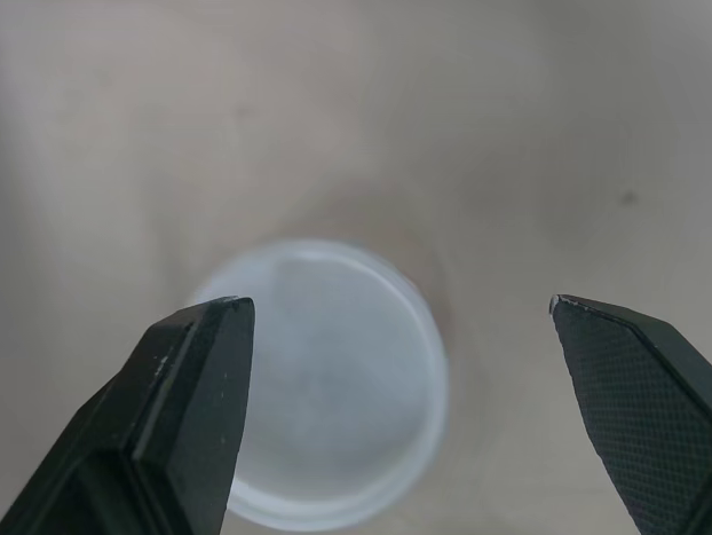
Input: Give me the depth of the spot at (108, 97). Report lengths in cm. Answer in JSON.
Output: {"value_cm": 13.1}
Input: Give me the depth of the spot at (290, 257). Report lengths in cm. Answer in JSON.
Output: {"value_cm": 11.6}
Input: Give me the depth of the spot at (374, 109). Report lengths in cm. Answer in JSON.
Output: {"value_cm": 12.7}
